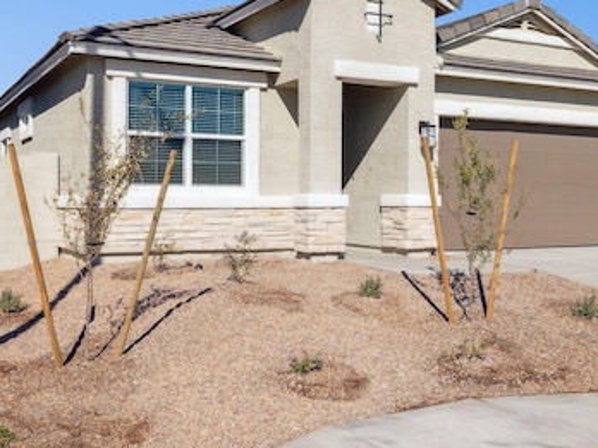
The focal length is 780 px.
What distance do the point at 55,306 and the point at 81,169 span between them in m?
3.63

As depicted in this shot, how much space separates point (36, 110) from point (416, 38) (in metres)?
8.38

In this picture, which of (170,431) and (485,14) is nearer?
(170,431)

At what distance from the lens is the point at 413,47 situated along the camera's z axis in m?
14.8

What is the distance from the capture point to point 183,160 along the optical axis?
45.3 ft

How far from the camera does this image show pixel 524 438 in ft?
20.8

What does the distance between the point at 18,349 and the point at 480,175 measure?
19.1 ft

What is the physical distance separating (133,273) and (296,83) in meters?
4.76

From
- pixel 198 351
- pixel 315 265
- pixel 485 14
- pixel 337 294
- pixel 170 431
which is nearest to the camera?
pixel 170 431

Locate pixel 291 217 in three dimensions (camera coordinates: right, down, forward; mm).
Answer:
(-142, -133, 14440)

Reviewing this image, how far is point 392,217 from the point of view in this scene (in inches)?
597

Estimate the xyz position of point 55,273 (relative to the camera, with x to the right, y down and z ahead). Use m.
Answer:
(-3.87, 0.79, 12.49)

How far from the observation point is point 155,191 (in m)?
13.5

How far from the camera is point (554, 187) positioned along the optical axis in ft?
57.3

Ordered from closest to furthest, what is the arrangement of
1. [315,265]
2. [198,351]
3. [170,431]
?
[170,431], [198,351], [315,265]

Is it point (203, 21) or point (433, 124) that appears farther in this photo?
point (203, 21)

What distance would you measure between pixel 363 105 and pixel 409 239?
3.21 meters

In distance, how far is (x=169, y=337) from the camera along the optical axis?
872 centimetres

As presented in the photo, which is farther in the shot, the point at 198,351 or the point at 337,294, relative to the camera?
the point at 337,294

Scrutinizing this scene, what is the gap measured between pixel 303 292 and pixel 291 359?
9.62 ft

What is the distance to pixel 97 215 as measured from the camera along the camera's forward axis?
8.04 meters

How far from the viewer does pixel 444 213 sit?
16.0 m

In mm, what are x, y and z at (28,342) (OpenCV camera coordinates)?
(-3086, 1347, 8986)
